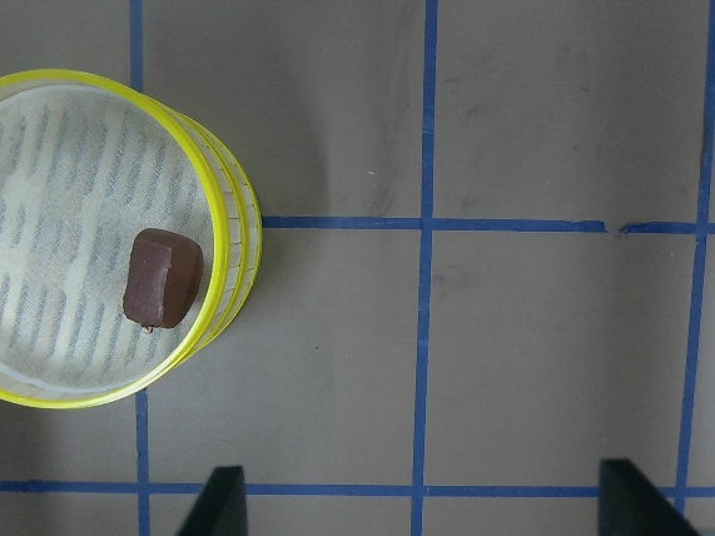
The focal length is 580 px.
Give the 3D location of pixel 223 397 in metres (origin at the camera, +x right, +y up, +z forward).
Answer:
(-0.117, -0.113, 0.513)

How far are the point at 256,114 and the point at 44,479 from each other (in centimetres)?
37.3

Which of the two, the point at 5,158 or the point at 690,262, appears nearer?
the point at 5,158

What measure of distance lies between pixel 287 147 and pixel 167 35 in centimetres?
13.2

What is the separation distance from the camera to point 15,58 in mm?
482

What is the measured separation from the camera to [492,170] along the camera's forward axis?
1.581 feet

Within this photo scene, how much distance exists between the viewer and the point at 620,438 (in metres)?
0.51

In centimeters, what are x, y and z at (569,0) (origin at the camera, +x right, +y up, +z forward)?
(17.3, 21.9, 46.3)

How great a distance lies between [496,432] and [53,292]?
0.37 meters

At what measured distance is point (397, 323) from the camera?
0.50 meters

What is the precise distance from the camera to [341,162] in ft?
1.59

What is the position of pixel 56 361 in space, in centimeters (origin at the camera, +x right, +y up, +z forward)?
(-21.4, -6.7, 42.2)

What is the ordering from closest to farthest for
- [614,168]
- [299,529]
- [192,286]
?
[192,286], [614,168], [299,529]

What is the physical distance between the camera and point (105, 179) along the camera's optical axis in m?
0.41

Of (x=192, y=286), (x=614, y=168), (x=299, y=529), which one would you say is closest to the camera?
(x=192, y=286)

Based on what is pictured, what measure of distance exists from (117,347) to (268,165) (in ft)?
0.60

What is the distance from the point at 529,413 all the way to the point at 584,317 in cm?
9.8

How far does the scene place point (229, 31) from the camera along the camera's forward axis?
0.47m

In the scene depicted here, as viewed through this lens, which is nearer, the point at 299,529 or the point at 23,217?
the point at 23,217

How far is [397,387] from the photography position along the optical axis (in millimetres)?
508

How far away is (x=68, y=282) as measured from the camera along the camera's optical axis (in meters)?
0.42

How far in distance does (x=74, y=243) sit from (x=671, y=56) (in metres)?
0.49
